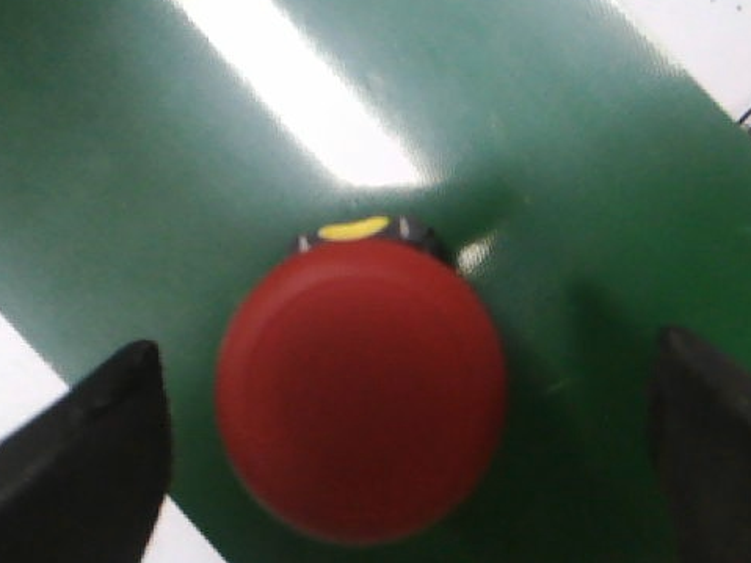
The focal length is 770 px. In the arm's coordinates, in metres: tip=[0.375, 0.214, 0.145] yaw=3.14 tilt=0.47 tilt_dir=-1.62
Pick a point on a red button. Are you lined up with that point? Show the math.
Red button: at (362, 381)
Spot straight below the gripper: (424, 396)
Error right in the picture ≈ -0.010 m
Error up in the picture ≈ 0.002 m
Picture right, in the arm's axes = (cos(yaw), sin(yaw)) = (cos(3.14), sin(3.14)) = (-1.000, 0.002)
Picture up, in the arm's axes = (-sin(yaw), cos(yaw)) = (-0.002, -1.000)
Move = error right * picture right + error up * picture up = -0.010 * (-1.000, 0.002) + 0.002 * (-0.002, -1.000) = (0.010, -0.002) m
Goal = tip + move = (0.375, 0.214) + (0.010, -0.002) = (0.385, 0.212) m
Length of the move = sqrt(0.010^2 + (-0.002)^2) = 0.010 m
Lined up (within 0.02 m)? 0.010 < 0.02, so yes
